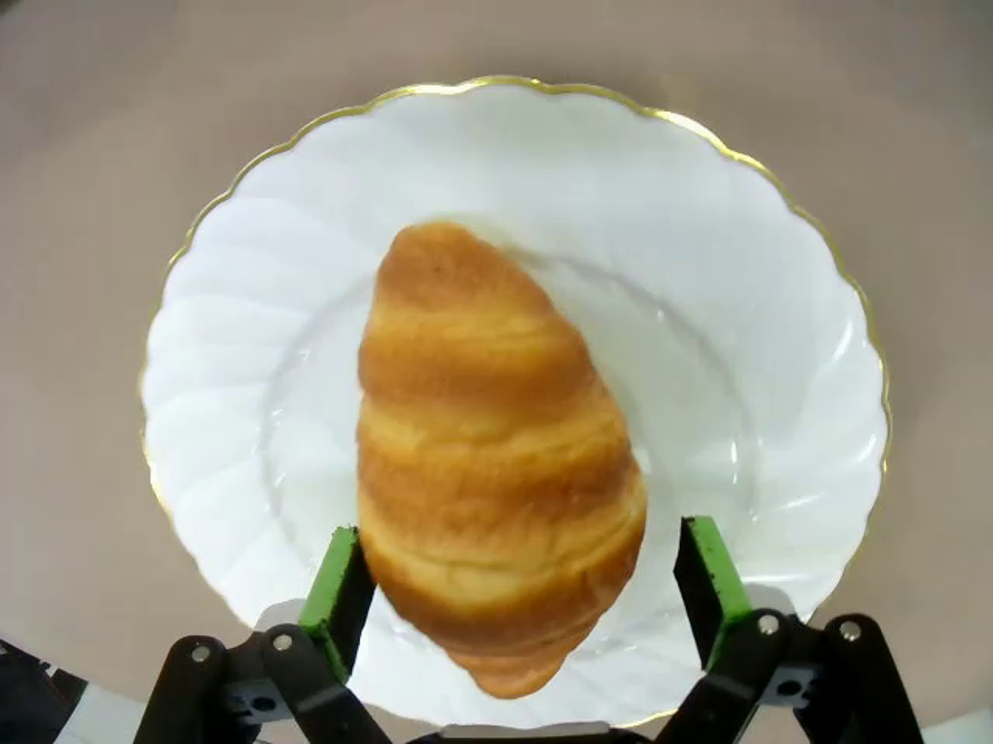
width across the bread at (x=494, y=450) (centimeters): 6.2
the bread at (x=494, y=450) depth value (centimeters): 10.7
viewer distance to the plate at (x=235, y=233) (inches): 4.8
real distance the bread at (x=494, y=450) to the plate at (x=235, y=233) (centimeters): 8.2
